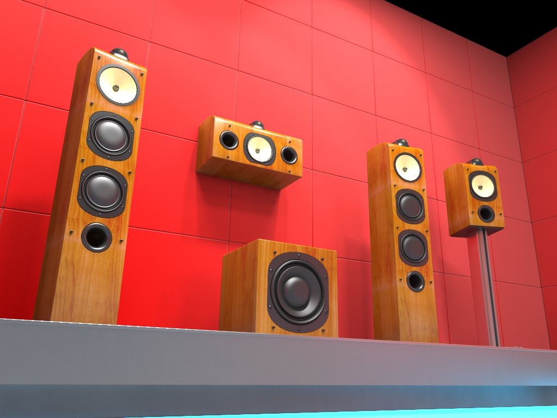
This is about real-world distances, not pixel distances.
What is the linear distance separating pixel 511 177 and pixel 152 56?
111 inches

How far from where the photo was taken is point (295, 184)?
2.72 m

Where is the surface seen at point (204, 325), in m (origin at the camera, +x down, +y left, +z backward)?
(0.54, 0.35, -2.25)

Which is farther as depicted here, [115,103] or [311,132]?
[311,132]

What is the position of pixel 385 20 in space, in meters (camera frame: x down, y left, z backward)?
(-1.37, -0.78, -3.51)

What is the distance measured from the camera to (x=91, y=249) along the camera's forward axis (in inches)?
61.6

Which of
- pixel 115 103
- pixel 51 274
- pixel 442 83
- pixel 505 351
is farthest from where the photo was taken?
pixel 442 83

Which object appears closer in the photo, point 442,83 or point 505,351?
point 505,351

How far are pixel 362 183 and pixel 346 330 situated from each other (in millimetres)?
903

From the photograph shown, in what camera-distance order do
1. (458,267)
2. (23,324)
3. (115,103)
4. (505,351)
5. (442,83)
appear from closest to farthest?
(23,324)
(115,103)
(505,351)
(458,267)
(442,83)

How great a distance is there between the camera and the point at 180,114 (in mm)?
2487

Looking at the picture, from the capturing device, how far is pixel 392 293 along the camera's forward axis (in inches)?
88.3

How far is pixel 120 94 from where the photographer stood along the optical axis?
5.87ft

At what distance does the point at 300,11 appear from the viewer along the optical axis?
311 cm

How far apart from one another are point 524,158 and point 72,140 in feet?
11.3

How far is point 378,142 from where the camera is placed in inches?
123

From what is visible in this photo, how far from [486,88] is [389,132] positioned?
1254 millimetres

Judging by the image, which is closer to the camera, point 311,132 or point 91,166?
point 91,166

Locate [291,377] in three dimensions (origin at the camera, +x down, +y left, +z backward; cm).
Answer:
(53, -4, -153)

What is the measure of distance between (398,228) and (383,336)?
0.51 m

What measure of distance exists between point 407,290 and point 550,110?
2415mm

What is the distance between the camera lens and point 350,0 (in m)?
3.38

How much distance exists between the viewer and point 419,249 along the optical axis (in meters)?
2.30
